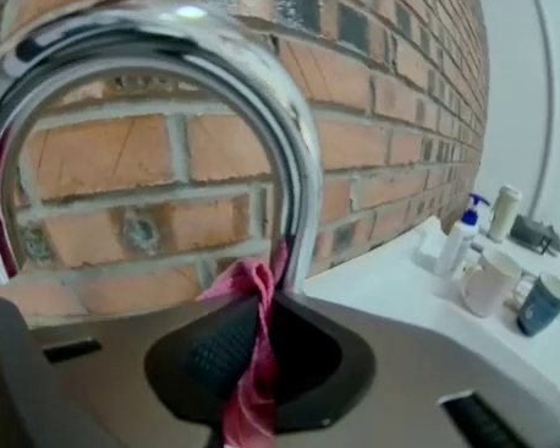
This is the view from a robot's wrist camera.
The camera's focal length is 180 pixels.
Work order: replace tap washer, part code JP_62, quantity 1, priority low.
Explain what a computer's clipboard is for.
It temporarily holds copied or cut data so that it can be pasted elsewhere.

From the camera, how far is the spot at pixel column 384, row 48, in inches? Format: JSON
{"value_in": 5.7}

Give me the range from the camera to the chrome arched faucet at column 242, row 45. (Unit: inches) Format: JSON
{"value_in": 1.4}

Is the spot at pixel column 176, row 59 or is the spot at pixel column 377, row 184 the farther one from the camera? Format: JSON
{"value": "spot at pixel column 377, row 184"}

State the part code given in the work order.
The part code is JP_62.

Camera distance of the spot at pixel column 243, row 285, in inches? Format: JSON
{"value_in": 4.1}

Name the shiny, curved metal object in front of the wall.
It is a chrome faucet with an arched spout.

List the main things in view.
Faucet, cloth, brick wall, counter, pump bottle, mugs, gripper

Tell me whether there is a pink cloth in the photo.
Yes, there is a pink cloth in the photo.

